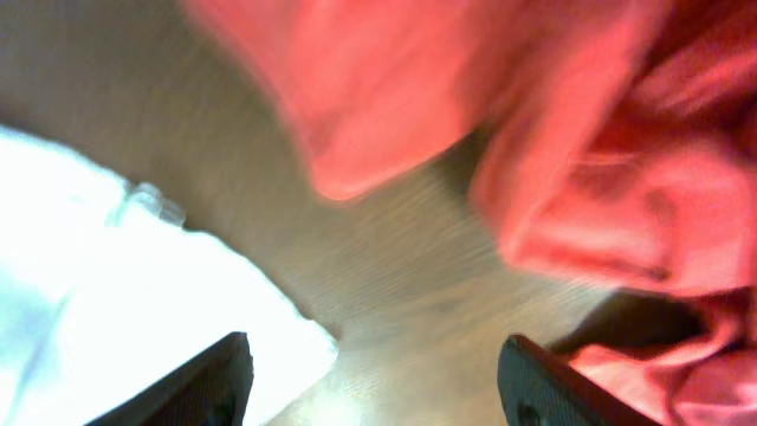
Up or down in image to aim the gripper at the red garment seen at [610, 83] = up
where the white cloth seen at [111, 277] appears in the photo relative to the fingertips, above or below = above
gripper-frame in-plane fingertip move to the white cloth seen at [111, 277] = left by 180 mm, down by 77 mm
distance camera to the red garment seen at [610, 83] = 100 mm
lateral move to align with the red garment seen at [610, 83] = right by 62 mm
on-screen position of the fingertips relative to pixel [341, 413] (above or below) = above
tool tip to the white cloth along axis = 144 mm
